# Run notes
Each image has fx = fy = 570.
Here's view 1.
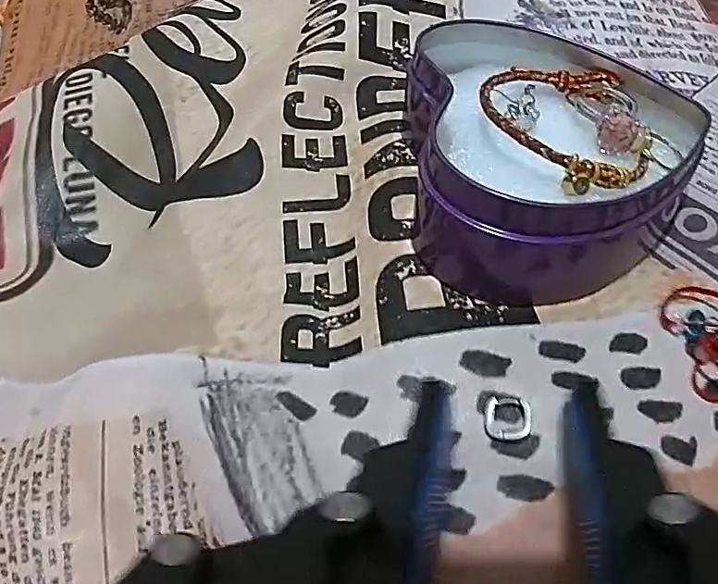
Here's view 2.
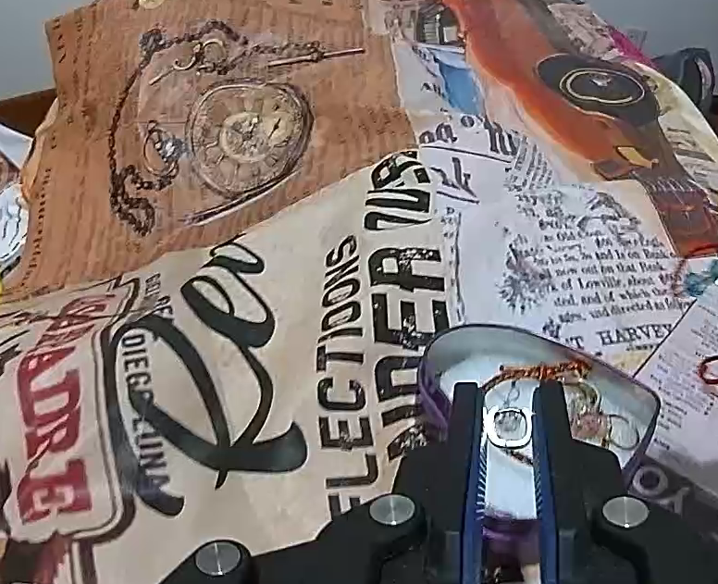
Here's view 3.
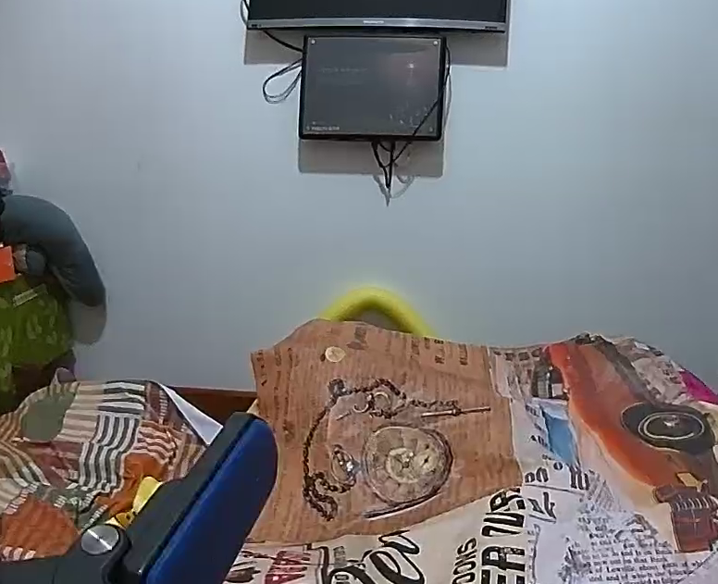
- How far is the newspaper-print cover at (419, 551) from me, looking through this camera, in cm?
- 53.9 cm
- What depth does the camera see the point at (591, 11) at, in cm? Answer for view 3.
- 142.0 cm
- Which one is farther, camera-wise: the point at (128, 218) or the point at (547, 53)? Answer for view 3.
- the point at (128, 218)
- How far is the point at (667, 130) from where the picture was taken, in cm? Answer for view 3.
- 148.0 cm
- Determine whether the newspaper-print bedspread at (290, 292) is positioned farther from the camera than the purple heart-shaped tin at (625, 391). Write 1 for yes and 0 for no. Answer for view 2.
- 1
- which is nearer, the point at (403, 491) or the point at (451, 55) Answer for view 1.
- the point at (403, 491)
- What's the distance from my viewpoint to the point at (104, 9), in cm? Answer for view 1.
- 41.8 cm
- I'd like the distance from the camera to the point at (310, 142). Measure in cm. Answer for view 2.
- 52.0 cm
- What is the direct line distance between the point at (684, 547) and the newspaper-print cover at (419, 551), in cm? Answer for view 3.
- 26.8 cm
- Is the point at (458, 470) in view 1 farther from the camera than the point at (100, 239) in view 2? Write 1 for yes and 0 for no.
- 0
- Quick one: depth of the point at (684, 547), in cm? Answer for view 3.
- 45.8 cm
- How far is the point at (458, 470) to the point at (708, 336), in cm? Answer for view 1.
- 7.9 cm
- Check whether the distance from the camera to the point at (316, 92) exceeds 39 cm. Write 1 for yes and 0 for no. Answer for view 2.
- 1
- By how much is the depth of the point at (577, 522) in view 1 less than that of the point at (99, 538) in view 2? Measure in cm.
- 10.6 cm
